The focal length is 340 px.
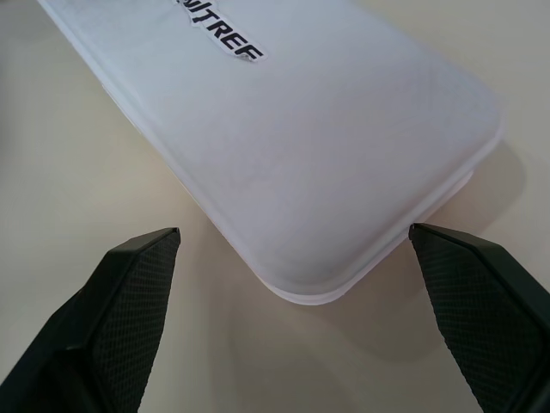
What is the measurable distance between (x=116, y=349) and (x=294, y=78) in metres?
0.10

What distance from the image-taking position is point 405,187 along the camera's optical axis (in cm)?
9.3

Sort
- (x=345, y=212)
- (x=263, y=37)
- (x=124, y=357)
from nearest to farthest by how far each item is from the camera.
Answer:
1. (x=124, y=357)
2. (x=345, y=212)
3. (x=263, y=37)

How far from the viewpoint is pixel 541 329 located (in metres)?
0.05

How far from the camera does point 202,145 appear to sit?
110mm

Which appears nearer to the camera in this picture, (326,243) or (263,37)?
(326,243)

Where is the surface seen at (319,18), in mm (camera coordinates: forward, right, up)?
(131, 19, 73)

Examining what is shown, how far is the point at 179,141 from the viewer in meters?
0.11

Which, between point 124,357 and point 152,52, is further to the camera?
point 152,52

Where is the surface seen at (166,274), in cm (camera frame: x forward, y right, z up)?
(8.7, -2.7, -1.8)

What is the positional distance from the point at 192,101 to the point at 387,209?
7.9 centimetres

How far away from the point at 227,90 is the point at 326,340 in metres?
0.09

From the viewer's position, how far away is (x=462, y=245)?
75 millimetres

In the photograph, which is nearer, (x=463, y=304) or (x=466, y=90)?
(x=463, y=304)

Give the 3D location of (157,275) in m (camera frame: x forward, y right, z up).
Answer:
(0.083, -0.028, -0.017)

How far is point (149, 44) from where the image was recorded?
14.1 cm

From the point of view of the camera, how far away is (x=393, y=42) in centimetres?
12.0

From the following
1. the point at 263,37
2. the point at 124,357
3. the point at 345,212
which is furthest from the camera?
the point at 263,37

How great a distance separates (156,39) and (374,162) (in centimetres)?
10.6

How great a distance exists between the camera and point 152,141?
0.390 ft

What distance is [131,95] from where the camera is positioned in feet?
0.43
